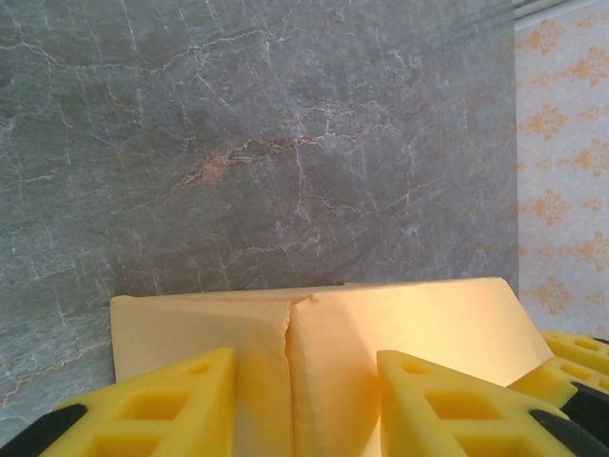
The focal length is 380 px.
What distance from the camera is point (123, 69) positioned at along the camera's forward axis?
6.10 inches

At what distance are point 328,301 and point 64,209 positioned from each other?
108mm

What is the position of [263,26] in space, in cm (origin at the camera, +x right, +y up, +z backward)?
(-2.1, 11.5, -21.1)

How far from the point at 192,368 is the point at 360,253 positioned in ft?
0.675

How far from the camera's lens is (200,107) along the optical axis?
0.594 feet

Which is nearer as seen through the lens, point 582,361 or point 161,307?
point 161,307

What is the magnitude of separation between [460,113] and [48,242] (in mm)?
417

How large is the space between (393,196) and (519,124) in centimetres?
44.2

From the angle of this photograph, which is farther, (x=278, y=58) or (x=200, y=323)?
(x=278, y=58)

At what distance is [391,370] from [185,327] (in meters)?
0.064

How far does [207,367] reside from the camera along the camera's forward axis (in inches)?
3.19

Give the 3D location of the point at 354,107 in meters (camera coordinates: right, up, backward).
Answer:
(0.040, 0.089, -0.273)

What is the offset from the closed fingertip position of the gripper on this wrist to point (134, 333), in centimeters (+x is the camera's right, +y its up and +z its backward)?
(-6.2, -0.3, -4.3)

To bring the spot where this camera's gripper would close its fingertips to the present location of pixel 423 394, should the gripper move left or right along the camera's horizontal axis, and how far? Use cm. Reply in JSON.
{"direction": "right", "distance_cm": 2.2}

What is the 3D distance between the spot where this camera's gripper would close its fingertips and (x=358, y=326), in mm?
17

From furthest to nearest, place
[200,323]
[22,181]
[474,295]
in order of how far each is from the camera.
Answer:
[474,295], [22,181], [200,323]

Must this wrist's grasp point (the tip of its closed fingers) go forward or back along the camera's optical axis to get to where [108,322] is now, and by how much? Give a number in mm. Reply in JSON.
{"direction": "forward", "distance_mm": 55}

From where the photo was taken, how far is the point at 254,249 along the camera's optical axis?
20.3 centimetres

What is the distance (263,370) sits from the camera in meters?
0.087

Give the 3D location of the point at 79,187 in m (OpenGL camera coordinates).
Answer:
(-0.084, 0.016, -0.142)

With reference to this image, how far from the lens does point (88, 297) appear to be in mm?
144

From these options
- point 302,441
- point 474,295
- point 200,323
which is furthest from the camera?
point 474,295

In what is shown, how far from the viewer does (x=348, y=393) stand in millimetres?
88

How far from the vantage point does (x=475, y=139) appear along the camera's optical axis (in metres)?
0.454

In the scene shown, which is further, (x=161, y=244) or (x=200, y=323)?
(x=161, y=244)

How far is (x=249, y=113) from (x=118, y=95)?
0.069m

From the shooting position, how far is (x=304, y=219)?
0.761ft
